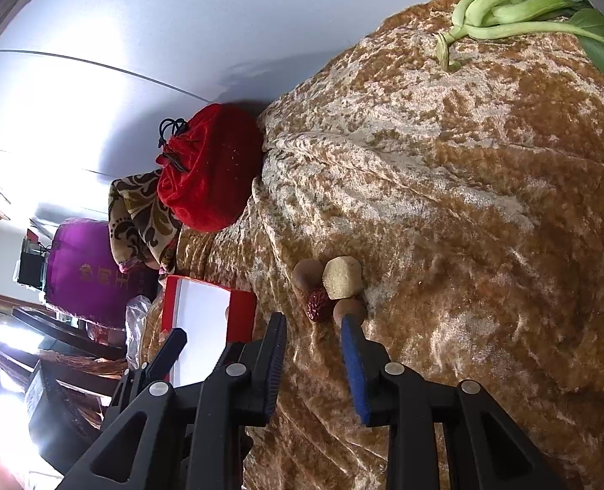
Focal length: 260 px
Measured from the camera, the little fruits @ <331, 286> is 179 millimeters away.
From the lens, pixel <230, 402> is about 62 millimeters away.
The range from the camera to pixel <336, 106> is 214 millimeters.
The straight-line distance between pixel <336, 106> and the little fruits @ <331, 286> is 161 millimeters.
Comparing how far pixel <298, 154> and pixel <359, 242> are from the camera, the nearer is pixel <359, 242>.
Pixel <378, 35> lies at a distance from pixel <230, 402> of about 300 millimeters.
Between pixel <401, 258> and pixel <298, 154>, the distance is 146 millimeters.
